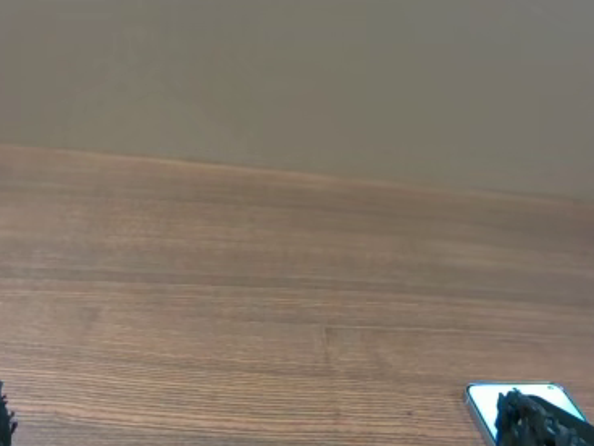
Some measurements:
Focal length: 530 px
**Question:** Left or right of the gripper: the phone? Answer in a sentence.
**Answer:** For the phone, it's right.

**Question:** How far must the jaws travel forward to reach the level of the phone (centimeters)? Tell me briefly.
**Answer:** Estimated 18.8 cm.

